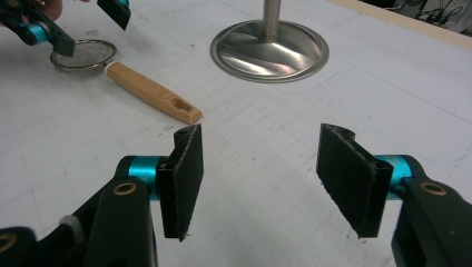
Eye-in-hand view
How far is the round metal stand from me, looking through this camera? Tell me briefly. 29.5 cm or so.
